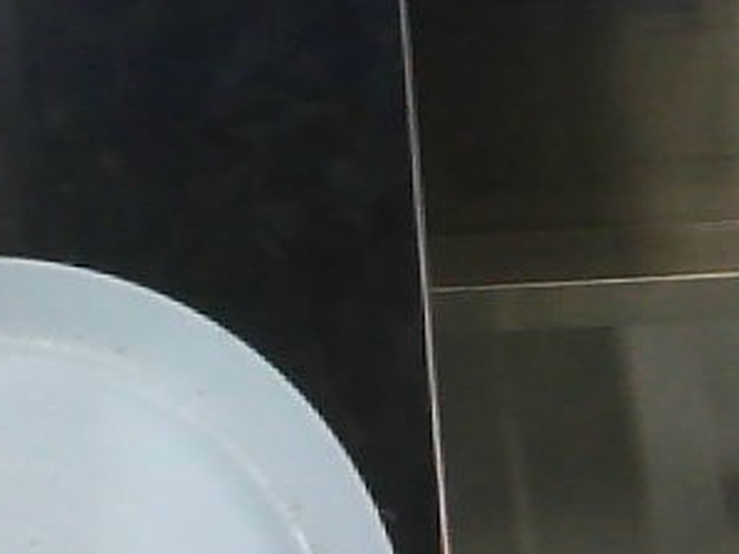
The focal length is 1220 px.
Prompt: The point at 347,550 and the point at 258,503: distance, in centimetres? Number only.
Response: 2

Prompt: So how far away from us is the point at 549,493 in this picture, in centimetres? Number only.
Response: 109

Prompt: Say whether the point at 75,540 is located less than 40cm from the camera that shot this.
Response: yes

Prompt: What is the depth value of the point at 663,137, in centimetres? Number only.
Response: 83

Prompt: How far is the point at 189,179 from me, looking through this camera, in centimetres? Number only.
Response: 30

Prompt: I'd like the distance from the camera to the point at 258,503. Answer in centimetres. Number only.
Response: 25

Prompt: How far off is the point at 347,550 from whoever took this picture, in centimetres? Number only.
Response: 24

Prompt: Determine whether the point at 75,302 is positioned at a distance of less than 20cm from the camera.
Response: no

